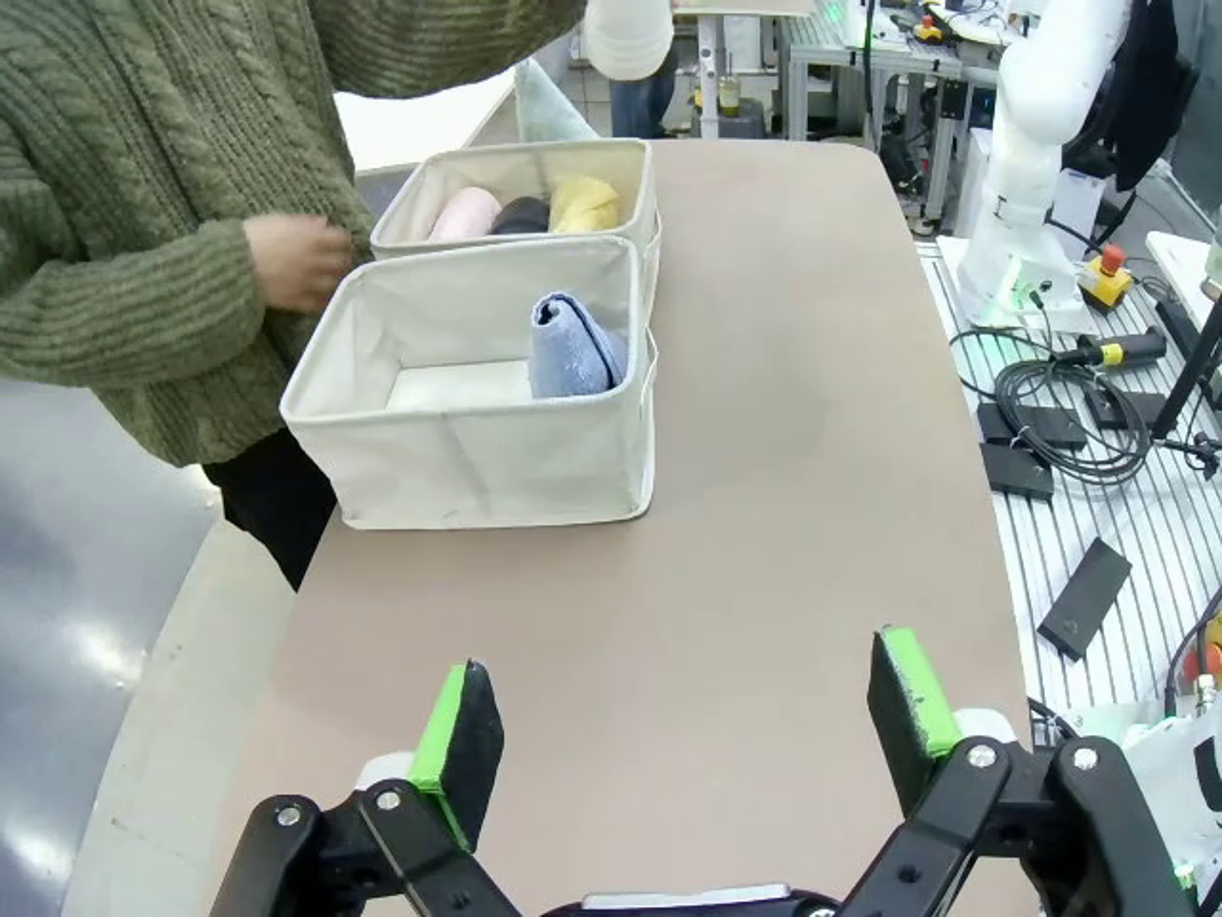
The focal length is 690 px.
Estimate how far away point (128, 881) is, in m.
1.120
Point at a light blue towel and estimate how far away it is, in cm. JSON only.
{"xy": [579, 358], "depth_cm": 48.9}
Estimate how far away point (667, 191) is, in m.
0.932
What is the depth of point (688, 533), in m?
0.566
